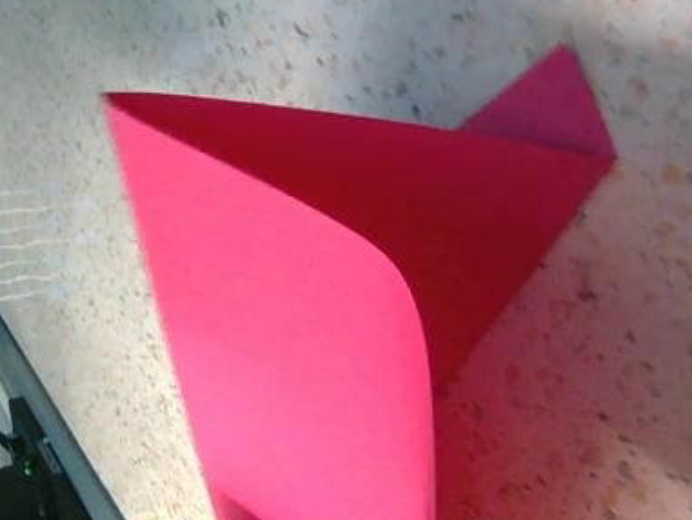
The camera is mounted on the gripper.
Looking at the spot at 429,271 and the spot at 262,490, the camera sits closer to the spot at 429,271.
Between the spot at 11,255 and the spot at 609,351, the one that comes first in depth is the spot at 609,351.
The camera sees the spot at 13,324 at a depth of 564 millimetres.
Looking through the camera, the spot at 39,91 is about 366 millimetres away.
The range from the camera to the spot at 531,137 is 110 millimetres.
